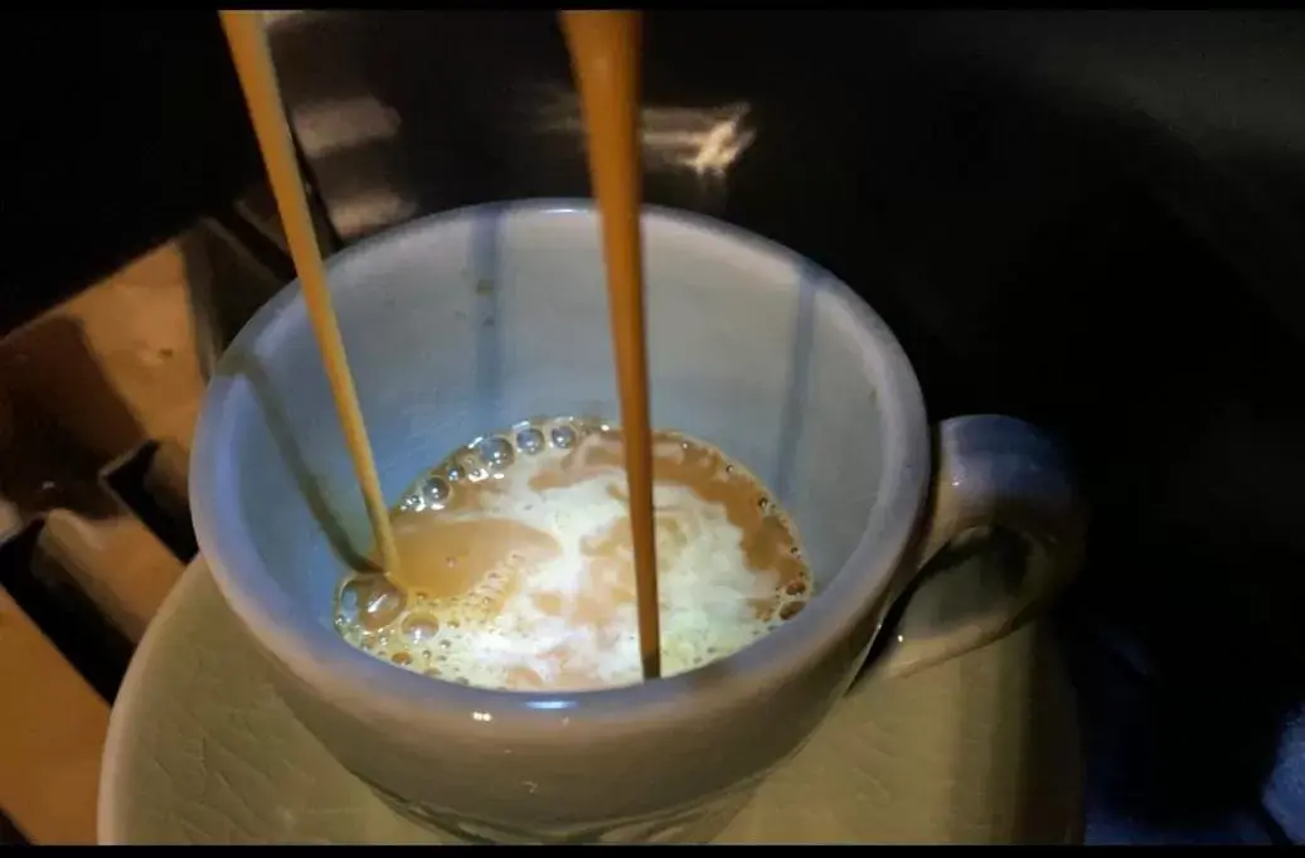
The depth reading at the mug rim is twenty centimetres.
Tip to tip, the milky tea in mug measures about six centimetres.
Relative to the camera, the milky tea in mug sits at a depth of twenty-six centimetres.
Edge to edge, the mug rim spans seven centimetres.
